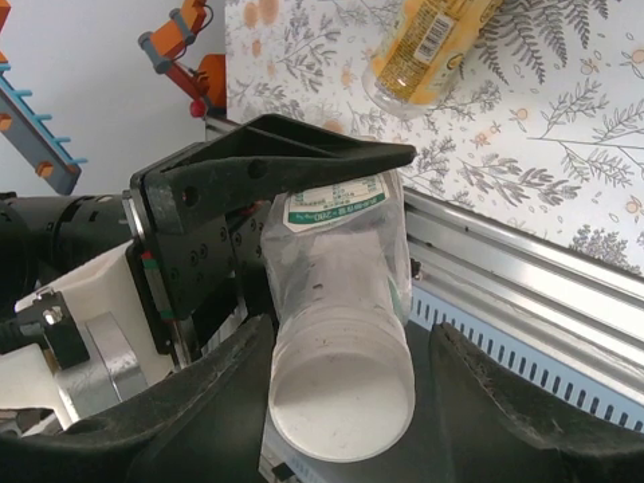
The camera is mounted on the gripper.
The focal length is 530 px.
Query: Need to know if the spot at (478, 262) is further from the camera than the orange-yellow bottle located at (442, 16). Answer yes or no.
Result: yes
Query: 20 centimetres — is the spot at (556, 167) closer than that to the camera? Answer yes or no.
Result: no
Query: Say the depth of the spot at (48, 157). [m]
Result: About 0.691 metres from the camera.
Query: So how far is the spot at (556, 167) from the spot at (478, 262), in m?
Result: Estimated: 0.112 metres.
